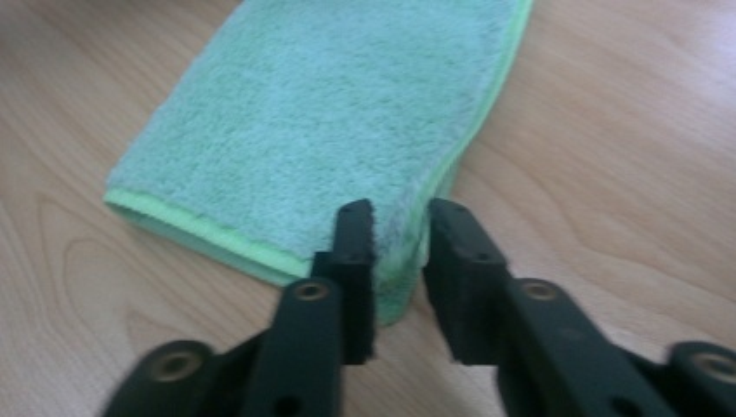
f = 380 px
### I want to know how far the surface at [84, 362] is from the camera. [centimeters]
12.6 centimeters.

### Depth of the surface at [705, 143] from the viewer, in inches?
Depth: 5.6 inches.

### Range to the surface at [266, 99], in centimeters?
About 16.0 centimeters.

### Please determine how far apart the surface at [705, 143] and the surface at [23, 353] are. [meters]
~0.258 meters

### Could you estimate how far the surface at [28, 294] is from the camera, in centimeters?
The camera is 13.8 centimeters from the surface at [28, 294].

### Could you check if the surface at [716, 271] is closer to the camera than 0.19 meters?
Yes.

